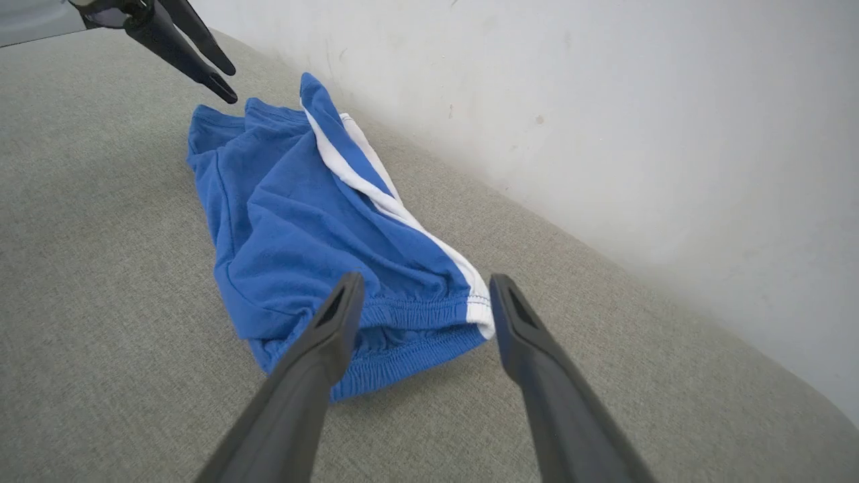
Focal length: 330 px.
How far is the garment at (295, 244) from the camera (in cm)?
22.3
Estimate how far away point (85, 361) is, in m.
0.176
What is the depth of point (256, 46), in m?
0.634
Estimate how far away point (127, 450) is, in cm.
15.6
